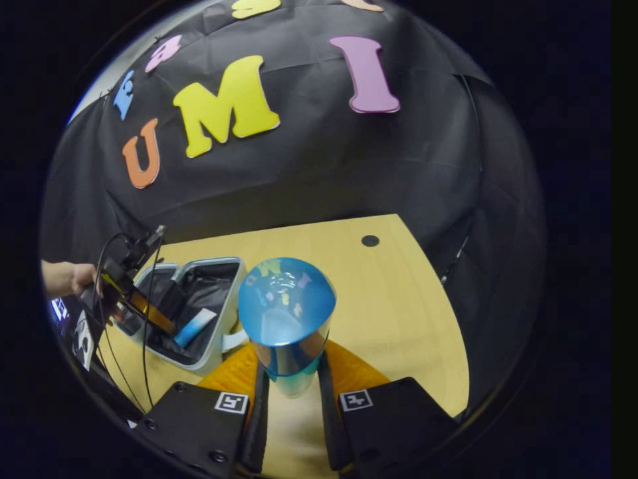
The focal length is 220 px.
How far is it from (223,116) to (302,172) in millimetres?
359

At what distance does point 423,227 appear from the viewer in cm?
83.3

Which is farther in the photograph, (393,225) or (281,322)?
(393,225)

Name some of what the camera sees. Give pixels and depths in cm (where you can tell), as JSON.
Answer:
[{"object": "tube", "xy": [194, 327], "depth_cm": 39.0}, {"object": "blue bottle", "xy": [285, 319], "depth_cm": 6.9}, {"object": "wooden table", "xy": [398, 319], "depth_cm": 40.7}, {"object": "suitcase", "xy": [228, 296]}]

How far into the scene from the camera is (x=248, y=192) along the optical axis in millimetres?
743

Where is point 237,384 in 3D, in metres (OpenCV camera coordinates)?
(-0.037, 0.081, 0.079)

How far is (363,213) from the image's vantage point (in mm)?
795

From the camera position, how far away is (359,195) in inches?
29.61

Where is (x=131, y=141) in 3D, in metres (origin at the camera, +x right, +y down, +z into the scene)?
(-0.771, -0.525, 0.587)

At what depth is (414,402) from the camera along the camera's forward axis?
6.0 cm

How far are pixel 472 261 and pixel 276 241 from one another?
3.028ft

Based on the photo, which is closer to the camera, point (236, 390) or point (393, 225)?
point (236, 390)

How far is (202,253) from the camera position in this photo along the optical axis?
0.763 meters

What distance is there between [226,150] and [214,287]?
51.9 cm

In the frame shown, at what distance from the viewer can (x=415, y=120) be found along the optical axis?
0.585 m

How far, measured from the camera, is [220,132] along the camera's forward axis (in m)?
0.612

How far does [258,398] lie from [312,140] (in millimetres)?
711
